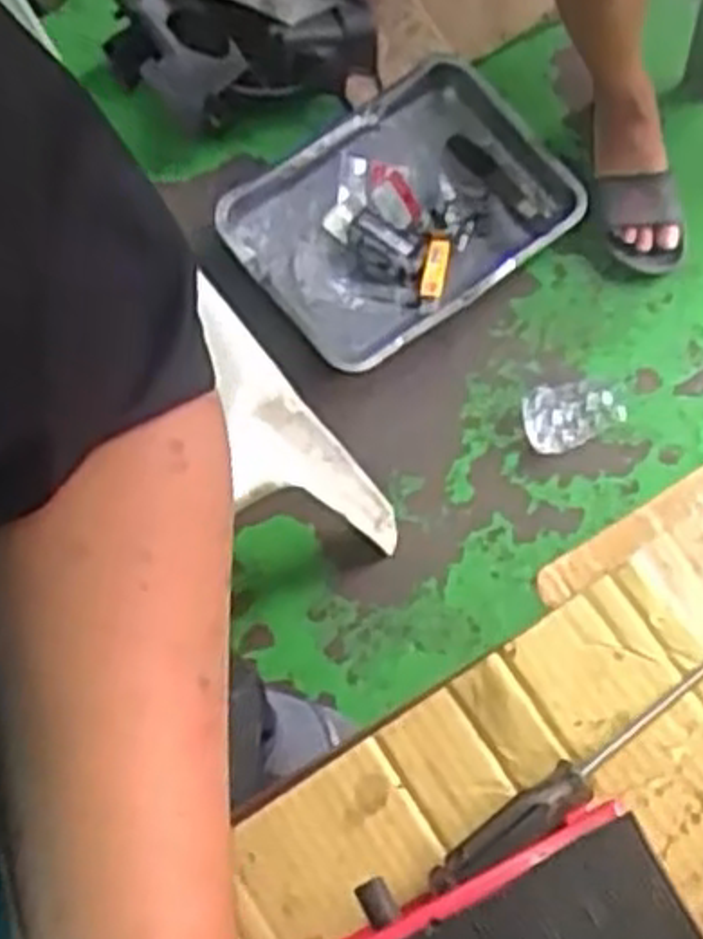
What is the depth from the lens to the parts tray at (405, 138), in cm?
150.2
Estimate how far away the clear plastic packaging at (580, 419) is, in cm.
144.4
